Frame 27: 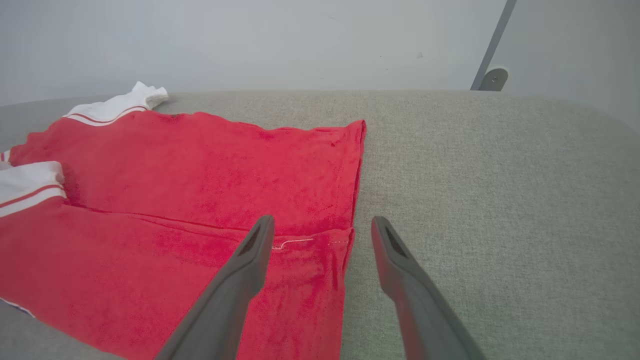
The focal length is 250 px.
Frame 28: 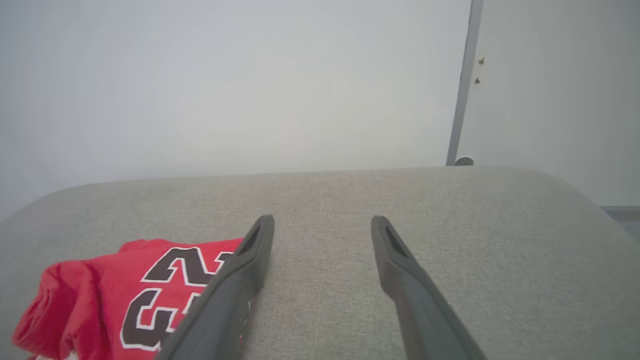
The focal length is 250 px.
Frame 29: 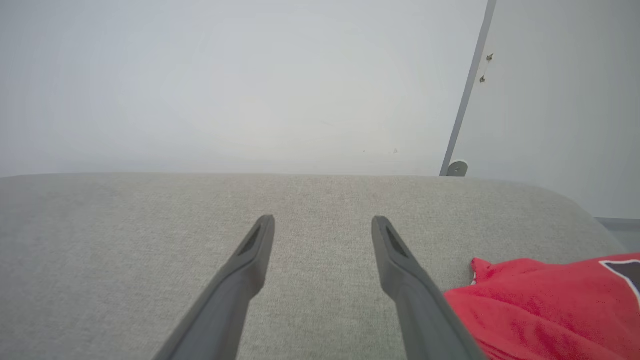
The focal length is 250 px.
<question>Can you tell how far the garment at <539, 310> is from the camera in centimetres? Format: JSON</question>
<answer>{"value_cm": 16.2}</answer>
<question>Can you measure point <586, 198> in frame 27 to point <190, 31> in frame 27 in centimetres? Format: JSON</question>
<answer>{"value_cm": 57.7}</answer>
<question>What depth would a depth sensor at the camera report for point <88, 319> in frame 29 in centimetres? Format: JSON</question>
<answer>{"value_cm": 20.0}</answer>
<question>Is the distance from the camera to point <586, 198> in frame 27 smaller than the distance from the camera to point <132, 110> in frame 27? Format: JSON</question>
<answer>{"value": true}</answer>
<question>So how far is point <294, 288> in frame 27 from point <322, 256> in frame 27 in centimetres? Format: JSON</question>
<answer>{"value_cm": 3.0}</answer>
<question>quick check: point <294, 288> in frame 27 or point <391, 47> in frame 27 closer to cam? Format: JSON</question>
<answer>{"value": "point <294, 288> in frame 27"}</answer>
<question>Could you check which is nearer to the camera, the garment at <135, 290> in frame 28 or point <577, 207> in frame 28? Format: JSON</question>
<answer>{"value": "garment at <135, 290> in frame 28"}</answer>
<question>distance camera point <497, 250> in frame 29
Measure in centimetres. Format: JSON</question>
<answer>{"value_cm": 25.1}</answer>
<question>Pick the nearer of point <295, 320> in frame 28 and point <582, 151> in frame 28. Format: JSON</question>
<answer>{"value": "point <295, 320> in frame 28"}</answer>
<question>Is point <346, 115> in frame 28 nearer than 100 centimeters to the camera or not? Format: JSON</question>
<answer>{"value": true}</answer>
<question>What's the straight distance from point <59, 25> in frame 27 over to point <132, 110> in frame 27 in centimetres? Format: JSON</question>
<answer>{"value_cm": 33.8}</answer>
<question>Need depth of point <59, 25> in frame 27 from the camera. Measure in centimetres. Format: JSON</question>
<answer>{"value_cm": 43.4}</answer>
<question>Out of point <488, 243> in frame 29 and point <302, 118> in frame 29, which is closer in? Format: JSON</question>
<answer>{"value": "point <488, 243> in frame 29"}</answer>
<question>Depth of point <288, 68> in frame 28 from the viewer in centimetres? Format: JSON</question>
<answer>{"value_cm": 50.7}</answer>
